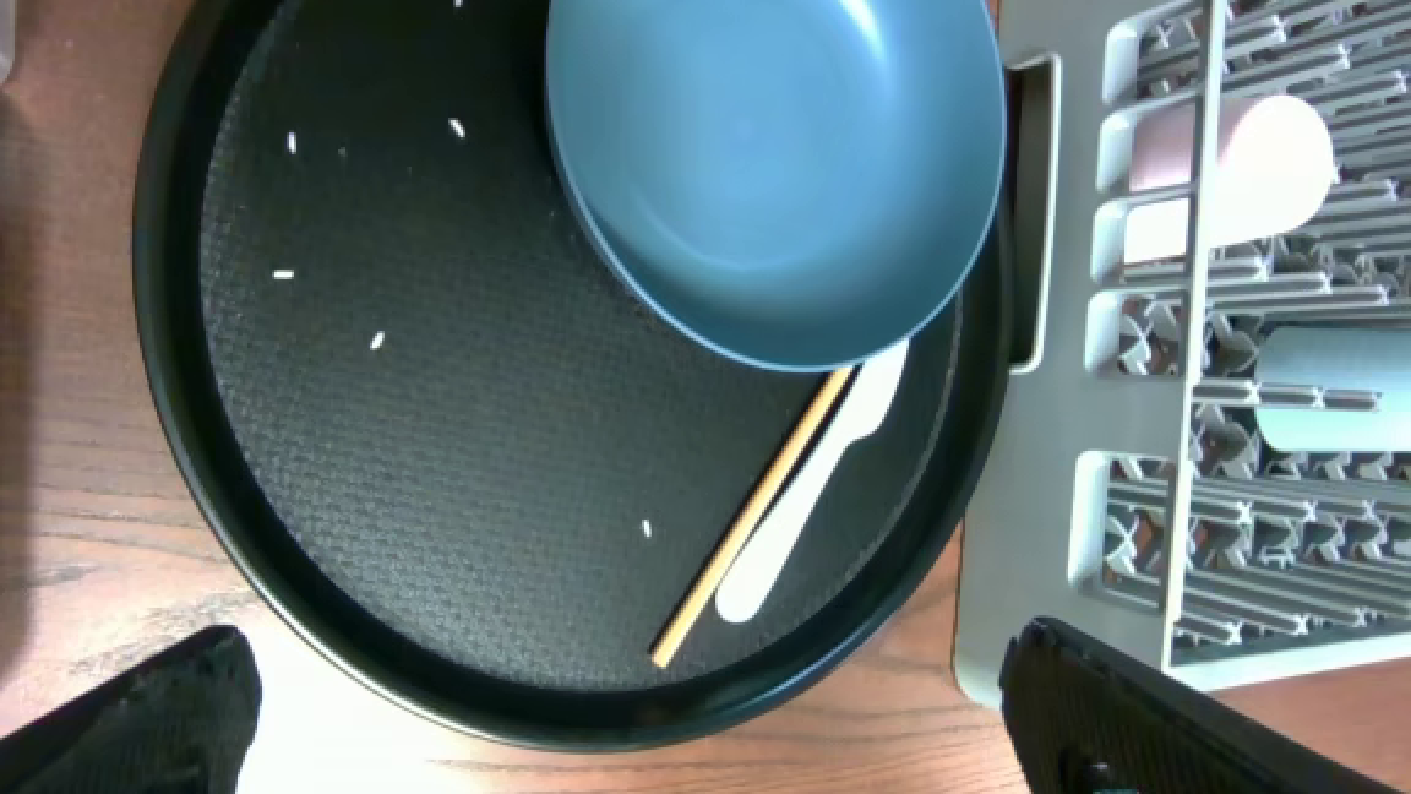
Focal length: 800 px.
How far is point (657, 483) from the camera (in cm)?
32.2
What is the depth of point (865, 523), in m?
0.37
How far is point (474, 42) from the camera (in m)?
0.28
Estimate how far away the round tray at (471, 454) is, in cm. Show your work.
Actual size ~ 33.8 cm
Opposite edges: (151, 120), (900, 599)
Size in pixels = sqrt((900 - 151)**2 + (599 - 120)**2) = 889 px
Distance from the camera = focal length * actual size / size in pixels = 800 * 33.8 / 889 = 30.4 cm
